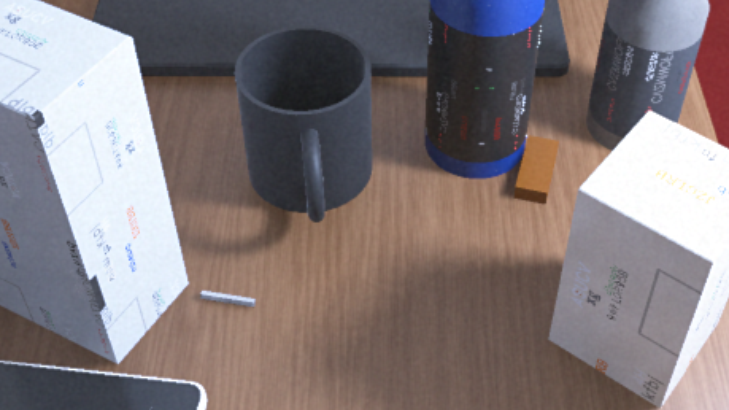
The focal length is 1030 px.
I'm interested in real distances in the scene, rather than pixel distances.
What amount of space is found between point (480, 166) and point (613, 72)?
10.2 cm

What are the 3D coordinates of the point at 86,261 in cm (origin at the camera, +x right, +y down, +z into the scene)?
(-13.1, 2.6, 50.6)

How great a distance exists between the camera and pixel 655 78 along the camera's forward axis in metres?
0.614

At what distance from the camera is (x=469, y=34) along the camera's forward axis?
0.568 m

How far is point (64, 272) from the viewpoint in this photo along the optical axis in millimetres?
523

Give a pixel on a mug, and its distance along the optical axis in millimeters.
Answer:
(286,137), 590 millimeters

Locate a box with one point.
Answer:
(32,156)

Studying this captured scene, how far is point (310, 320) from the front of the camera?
586mm

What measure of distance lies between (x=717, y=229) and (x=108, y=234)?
28.9 centimetres

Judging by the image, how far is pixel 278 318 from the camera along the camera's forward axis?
1.926 feet

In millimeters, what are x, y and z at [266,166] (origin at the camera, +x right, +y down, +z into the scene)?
(-58, -23, 618)

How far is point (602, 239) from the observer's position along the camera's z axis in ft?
1.600

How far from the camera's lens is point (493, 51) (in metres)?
0.574

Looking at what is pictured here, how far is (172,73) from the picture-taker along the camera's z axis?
0.719 metres
